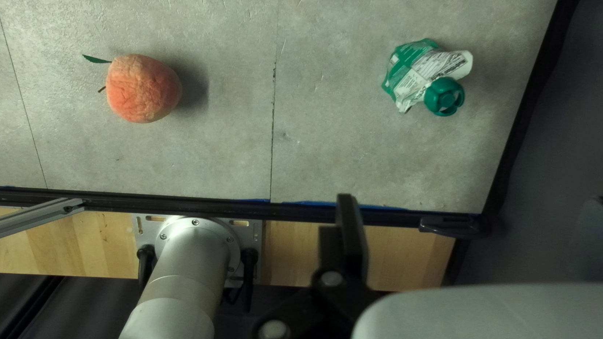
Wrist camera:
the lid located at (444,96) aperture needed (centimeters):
3
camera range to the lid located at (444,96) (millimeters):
322
